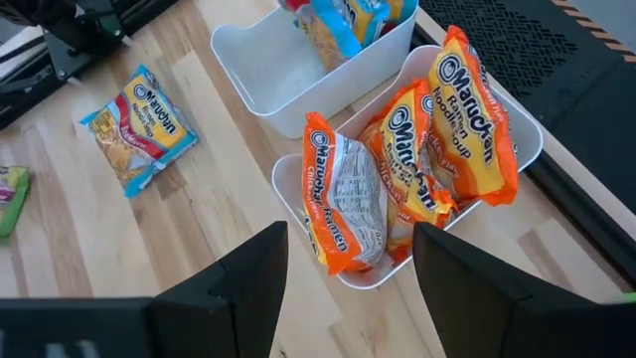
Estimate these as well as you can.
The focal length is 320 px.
Operator question: is the orange-red Maruchan noodle packet located at x=471, y=150 on the right of the gripper? (yes/no)
Answer:
Yes.
Okay so which is closer to the fingers, the orange packet located at x=394, y=134 or the blue-edged packet located at x=144, y=135?
Answer:
The orange packet is the nearer one.
fingertips to the orange-red Maruchan noodle packet located at x=471, y=150, forward component along the gripper's axis only? Report lengths in centimeters.
Answer:
Roughly 14.8 cm.
